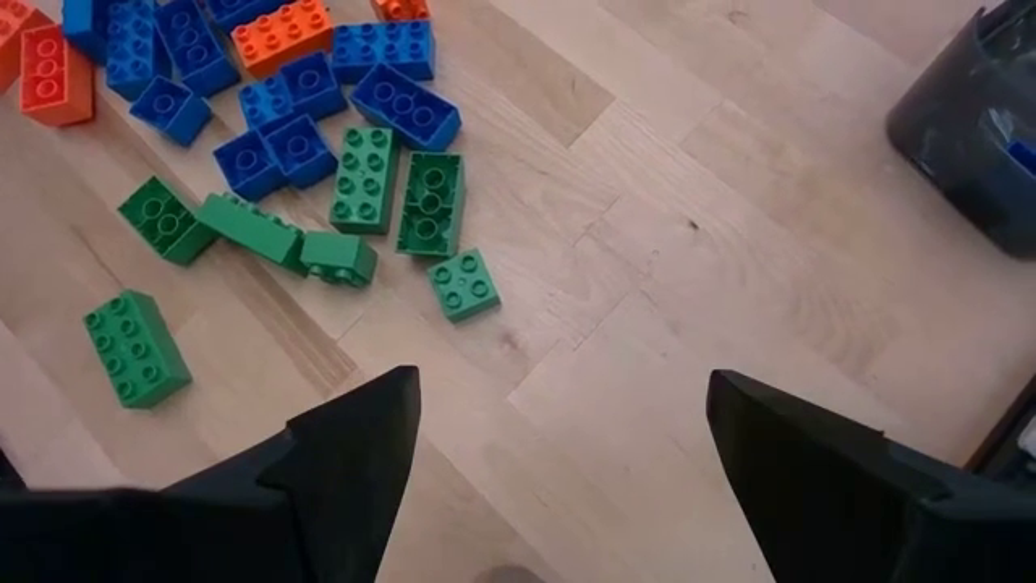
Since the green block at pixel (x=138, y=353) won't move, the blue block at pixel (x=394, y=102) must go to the left in the image to meet it.
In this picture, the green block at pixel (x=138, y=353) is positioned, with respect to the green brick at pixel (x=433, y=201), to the left.
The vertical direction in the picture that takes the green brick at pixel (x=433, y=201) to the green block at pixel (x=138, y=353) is down.
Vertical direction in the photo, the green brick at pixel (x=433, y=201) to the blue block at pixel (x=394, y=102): up.
